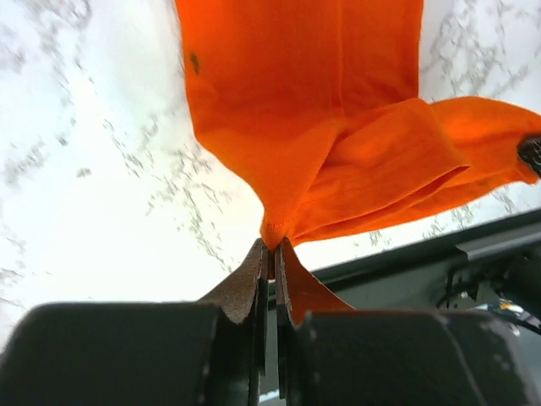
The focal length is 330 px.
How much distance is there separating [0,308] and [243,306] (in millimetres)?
288

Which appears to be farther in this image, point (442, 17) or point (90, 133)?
point (442, 17)

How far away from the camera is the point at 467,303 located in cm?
41.2

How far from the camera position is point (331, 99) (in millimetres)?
264

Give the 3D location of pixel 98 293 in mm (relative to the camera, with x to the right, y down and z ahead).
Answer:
(-150, 76, 280)

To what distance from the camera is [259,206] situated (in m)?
0.291

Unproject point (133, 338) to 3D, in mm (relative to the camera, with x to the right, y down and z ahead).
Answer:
(-14, 13, 32)

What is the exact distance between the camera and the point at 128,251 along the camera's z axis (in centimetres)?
27.2

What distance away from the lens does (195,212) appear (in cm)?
27.6

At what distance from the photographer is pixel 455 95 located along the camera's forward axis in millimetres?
304

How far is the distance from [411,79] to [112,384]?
30.7 centimetres

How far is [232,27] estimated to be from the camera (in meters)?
0.229

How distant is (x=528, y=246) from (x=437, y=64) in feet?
0.892

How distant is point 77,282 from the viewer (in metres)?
0.271

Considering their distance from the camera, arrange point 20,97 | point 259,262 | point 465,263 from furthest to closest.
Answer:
point 465,263, point 20,97, point 259,262

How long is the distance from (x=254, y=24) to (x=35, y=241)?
0.229 metres

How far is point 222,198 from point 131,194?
0.234 ft

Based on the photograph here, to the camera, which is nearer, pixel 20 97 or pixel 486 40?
pixel 20 97

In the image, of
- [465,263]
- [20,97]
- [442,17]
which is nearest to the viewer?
[20,97]

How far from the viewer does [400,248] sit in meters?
0.359

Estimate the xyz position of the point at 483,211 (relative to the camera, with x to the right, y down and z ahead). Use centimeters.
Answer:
(23.7, 0.9, 37.2)

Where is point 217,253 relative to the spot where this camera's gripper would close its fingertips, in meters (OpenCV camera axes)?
(-0.050, 0.025, 0.148)

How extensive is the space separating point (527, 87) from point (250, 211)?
0.981 ft

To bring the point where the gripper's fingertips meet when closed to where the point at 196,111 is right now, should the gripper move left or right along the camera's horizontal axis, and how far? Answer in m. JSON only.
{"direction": "left", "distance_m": 0.056}

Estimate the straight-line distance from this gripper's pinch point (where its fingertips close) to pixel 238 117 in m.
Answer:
0.133

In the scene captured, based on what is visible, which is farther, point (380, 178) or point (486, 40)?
point (486, 40)

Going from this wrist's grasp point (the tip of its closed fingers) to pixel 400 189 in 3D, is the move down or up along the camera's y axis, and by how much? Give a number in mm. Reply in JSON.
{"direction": "up", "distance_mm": 26}
